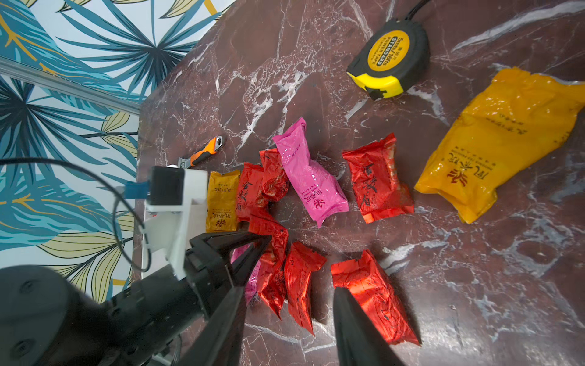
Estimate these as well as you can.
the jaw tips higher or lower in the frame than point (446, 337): higher
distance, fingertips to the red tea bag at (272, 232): 0.179 m
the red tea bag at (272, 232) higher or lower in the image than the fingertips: higher
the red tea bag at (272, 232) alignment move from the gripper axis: left by 0.022 m / down by 0.092 m
